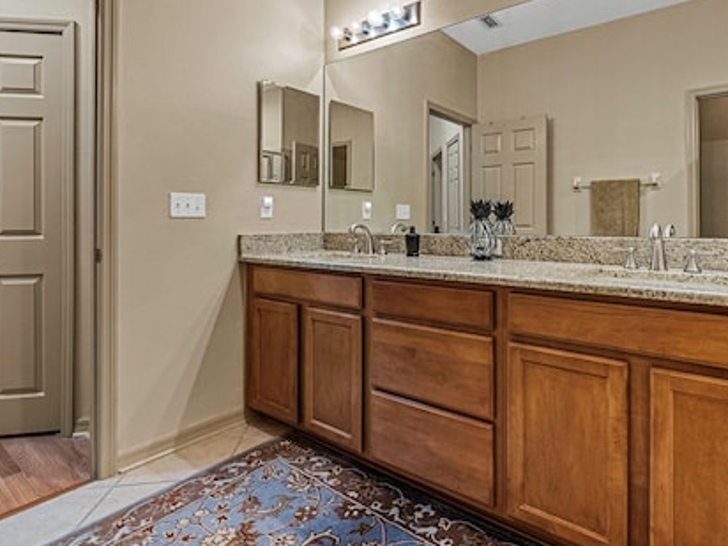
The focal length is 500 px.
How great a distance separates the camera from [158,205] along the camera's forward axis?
2339mm

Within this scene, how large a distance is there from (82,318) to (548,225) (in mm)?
2344

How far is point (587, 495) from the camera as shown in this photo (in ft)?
4.63

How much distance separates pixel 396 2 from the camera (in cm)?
258

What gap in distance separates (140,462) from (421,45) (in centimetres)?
235

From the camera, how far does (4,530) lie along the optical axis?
1.96 meters

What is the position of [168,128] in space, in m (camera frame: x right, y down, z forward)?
(-0.86, -0.67, 2.33)

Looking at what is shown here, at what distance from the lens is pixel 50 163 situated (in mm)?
2707

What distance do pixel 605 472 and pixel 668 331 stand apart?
44cm

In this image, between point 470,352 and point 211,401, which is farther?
point 211,401

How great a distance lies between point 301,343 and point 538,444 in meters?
1.20

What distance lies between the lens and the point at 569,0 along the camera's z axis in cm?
191

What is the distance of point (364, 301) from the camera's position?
203 centimetres

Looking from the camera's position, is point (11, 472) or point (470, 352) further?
point (11, 472)

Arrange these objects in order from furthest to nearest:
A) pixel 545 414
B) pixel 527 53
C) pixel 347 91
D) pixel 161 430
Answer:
pixel 347 91 > pixel 161 430 > pixel 527 53 > pixel 545 414

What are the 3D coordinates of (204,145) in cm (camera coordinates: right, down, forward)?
(-75, -62, 247)

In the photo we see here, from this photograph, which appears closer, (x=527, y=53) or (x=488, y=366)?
(x=488, y=366)

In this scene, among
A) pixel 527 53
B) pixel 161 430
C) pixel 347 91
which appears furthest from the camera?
pixel 347 91

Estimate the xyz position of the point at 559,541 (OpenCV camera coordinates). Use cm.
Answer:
(59, 80, 152)

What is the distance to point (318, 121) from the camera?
118 inches

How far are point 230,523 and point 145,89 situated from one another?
69.4 inches

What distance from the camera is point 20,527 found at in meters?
1.98

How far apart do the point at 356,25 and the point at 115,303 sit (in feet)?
6.20
